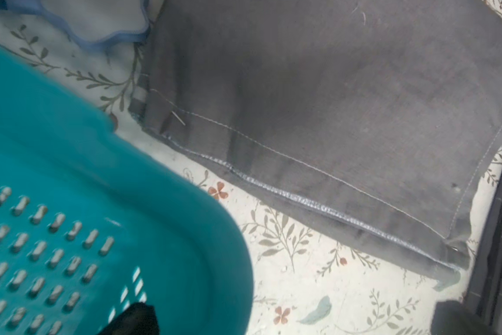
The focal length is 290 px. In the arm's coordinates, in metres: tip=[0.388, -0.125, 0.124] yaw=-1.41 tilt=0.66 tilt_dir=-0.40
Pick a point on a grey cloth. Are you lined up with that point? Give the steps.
Grey cloth: pixel (342, 81)
Spot straight below the gripper: (229, 245)
Gap right in the picture ≈ 0.057 m
Gap up in the picture ≈ 0.095 m
Picture right, in the arm's axes = (cos(yaw), sin(yaw)) = (cos(-1.41), sin(-1.41)) = (0.160, -0.987)
Picture up, in the arm's axes = (-sin(yaw), cos(yaw)) = (0.987, 0.160)
Move = gap right · picture right + gap up · picture up = 0.057 · (0.160, -0.987) + 0.095 · (0.987, 0.160) = (0.103, -0.041) m
New position = tip + move = (0.388, -0.125) + (0.103, -0.041) = (0.491, -0.166) m
Distance to move = √(0.103² + (-0.041)²) = 0.111 m
Lined up (within 0.02 m)? 0.111 ≥ 0.02, so no
